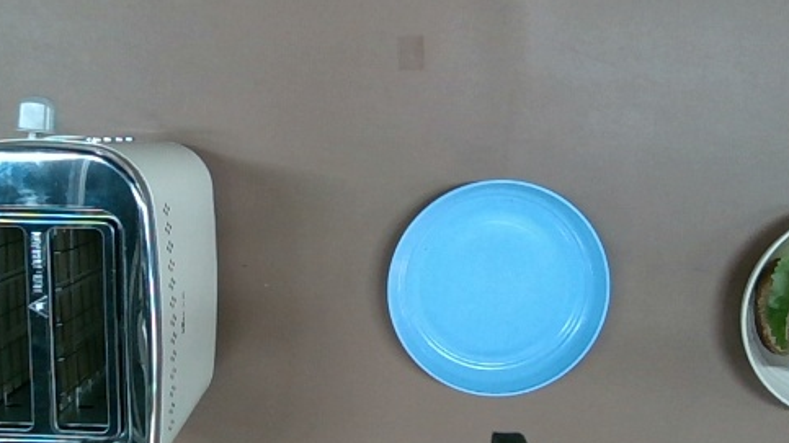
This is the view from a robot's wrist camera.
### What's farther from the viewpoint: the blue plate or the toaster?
blue plate

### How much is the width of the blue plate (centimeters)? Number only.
20

